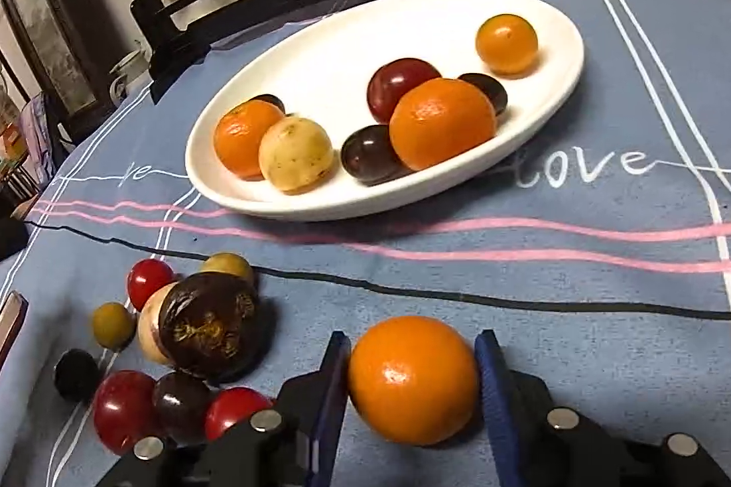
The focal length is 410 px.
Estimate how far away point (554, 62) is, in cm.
21.2
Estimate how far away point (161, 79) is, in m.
0.457
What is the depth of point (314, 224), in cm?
19.4
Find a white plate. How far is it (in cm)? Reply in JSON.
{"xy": [320, 71], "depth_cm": 30.3}
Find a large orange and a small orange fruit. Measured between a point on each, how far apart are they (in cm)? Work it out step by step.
Large orange: pixel (412, 370), depth: about 9.9 cm
Small orange fruit: pixel (507, 44), depth: about 21.2 cm
Difference in the image plane: about 15.5 cm
Depth difference = 21.2 - 9.9 = 11.3 cm
Straight-line distance = sqrt(difference in the image plane^2 + depth difference^2) = sqrt(15.5^2 + 11.3^2) = 19.2 cm
